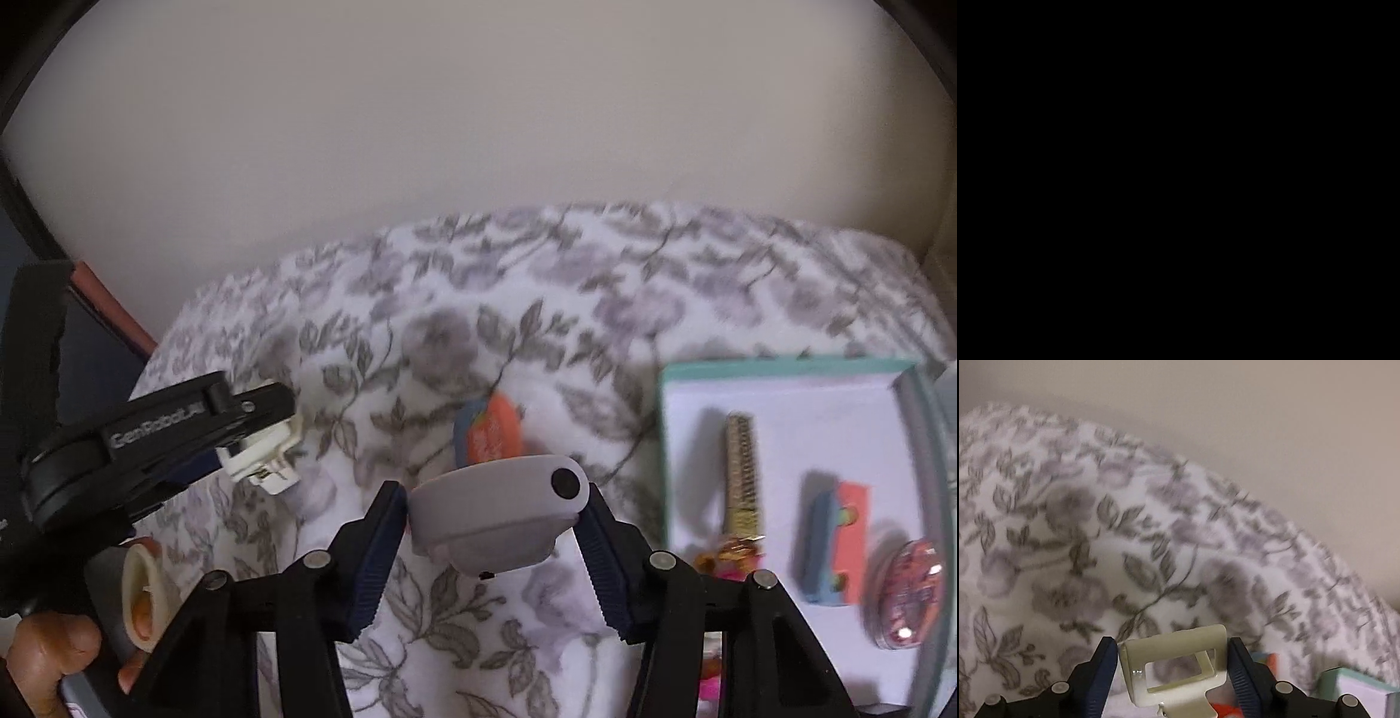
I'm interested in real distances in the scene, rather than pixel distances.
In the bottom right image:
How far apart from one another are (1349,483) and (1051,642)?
1.452ft

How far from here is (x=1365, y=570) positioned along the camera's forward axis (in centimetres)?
36.6

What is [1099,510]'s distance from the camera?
267 millimetres

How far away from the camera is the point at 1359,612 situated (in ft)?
1.004

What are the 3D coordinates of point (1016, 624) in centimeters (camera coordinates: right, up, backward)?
(-14.5, -7.0, -16.5)

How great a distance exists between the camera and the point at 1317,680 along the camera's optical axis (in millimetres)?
214

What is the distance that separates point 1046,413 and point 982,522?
30.0 centimetres

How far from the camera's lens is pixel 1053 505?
25.5 centimetres

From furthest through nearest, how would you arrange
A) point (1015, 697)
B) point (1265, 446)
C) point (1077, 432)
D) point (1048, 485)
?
1. point (1077, 432)
2. point (1265, 446)
3. point (1048, 485)
4. point (1015, 697)

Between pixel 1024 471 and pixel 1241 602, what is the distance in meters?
0.331

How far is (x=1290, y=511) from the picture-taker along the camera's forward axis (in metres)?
0.368

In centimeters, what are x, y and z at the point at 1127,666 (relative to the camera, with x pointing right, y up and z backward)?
(-2.2, -5.3, -8.9)

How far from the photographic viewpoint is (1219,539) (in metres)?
0.292

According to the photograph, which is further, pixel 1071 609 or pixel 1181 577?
pixel 1181 577

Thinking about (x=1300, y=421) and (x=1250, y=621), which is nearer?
(x=1250, y=621)

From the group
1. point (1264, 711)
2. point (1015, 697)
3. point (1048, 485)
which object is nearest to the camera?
point (1264, 711)

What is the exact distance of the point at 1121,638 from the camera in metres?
0.189

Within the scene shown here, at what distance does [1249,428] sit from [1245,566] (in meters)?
0.210

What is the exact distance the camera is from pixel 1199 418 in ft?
1.127

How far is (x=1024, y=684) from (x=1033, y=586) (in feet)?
0.302

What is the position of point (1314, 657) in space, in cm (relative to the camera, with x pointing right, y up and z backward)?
(17.0, -13.6, -23.2)

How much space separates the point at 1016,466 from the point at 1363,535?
0.574 meters

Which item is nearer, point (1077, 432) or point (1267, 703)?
point (1267, 703)
